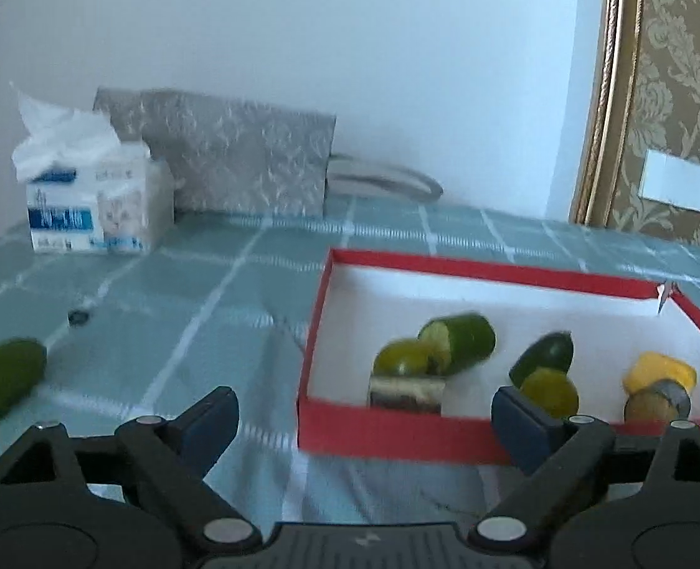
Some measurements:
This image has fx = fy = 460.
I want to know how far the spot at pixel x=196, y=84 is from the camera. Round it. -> 75 centimeters or so.
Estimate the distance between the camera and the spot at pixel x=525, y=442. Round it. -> Close to 11 centimeters.
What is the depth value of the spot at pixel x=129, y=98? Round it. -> I'd say 47 centimeters.
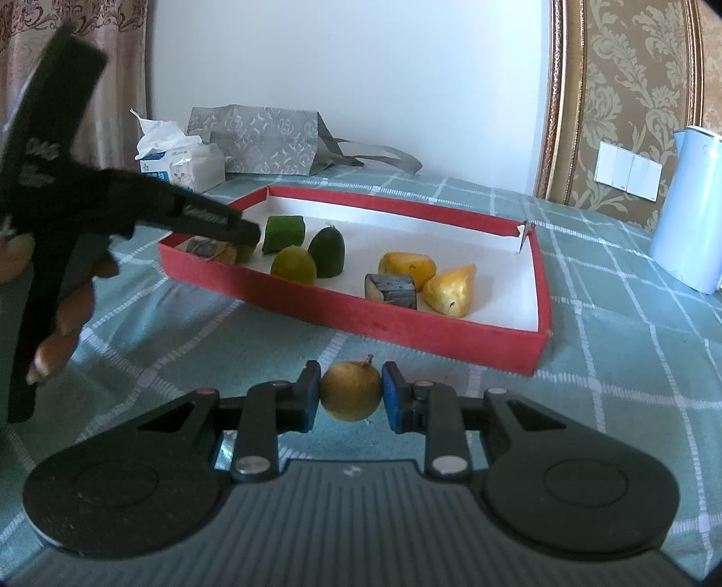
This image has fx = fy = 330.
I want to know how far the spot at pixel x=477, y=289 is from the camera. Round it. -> 27 centimeters or so.
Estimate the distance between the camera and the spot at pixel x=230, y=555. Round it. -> Close to 3 centimeters.
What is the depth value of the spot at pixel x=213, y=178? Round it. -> I'd say 54 centimeters.
